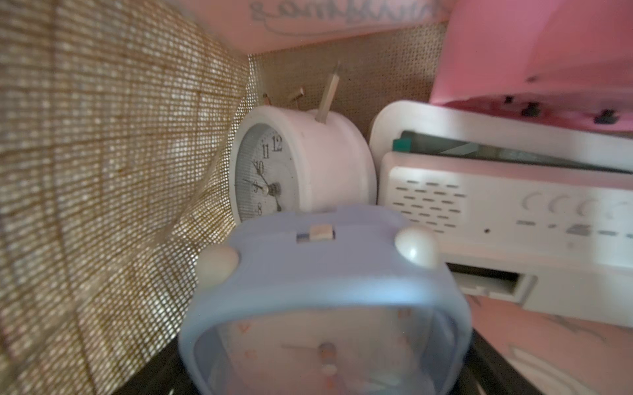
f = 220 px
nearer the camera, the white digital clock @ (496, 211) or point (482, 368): point (482, 368)
